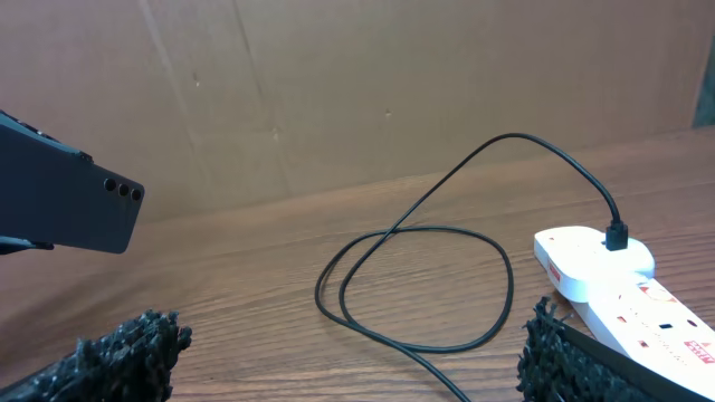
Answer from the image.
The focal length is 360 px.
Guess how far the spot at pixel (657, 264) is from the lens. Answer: Approximately 0.336 meters.
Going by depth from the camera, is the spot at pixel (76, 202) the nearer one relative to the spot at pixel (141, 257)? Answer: yes
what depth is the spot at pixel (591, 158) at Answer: It's roughly 0.553 meters from the lens.
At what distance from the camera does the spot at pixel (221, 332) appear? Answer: The spot at pixel (221, 332) sits about 0.377 meters away.
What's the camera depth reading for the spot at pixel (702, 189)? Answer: Approximately 0.424 meters.
